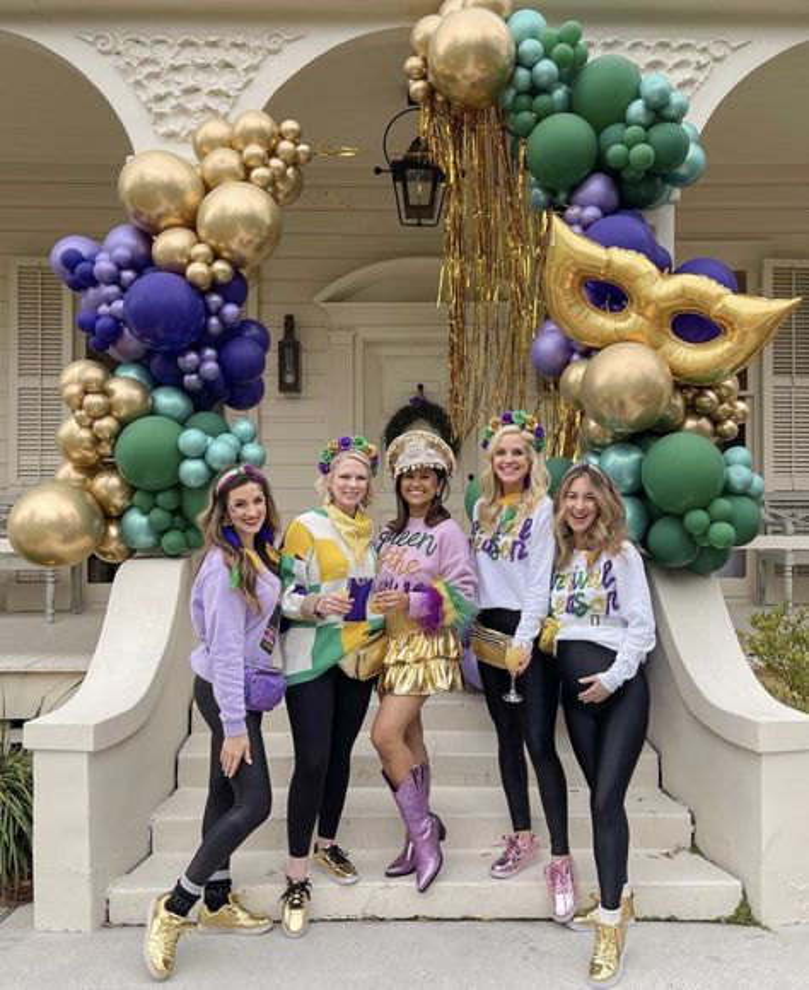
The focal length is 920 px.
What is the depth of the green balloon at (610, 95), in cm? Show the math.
Edge pixels: (599, 55), (599, 133)
Physical span ≈ 32.1 cm
Span in pixels = 133 - 55 = 78 px
Depth = focal length * physical span / span in pixels = 920 * 32.1 / 78 = 378.6 cm
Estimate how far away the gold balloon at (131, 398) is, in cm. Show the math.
Edge pixels: (121, 376), (121, 426)
Physical span ≈ 21.2 cm
Span in pixels = 426 - 376 = 50 px
Depth = focal length * physical span / span in pixels = 920 * 21.2 / 50 = 390.1 cm
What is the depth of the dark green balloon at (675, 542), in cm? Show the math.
Edge pixels: (672, 515), (672, 568)
Physical span ≈ 21.1 cm
Span in pixels = 568 - 515 = 53 px
Depth = focal length * physical span / span in pixels = 920 * 21.1 / 53 = 366.3 cm
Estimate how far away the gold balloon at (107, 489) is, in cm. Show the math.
Edge pixels: (96, 472), (124, 511)
Physical span ≈ 20.4 cm
Span in pixels = sqrt((124 - 96)^2 + (511 - 472)^2) = 48 px
Depth = focal length * physical span / span in pixels = 920 * 20.4 / 48 = 391.0 cm
